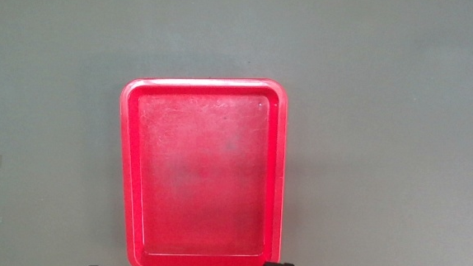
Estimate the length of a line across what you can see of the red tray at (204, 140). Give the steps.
Actual size ≈ 26.3 cm
Opposite edges: (124, 177), (283, 177)
Size in pixels = 283 - 124 = 159 px
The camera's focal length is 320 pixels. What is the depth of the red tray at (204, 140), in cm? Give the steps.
Distance = focal length × actual size / size in pixels = 320 × 26.3 / 159 = 52.9 cm
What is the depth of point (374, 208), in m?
0.56
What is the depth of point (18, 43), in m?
0.52
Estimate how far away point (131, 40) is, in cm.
51.7
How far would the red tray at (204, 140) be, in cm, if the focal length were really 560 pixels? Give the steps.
Distance = focal length × actual size / size in pixels = 560 × 26.3 / 159 = 92.6 cm
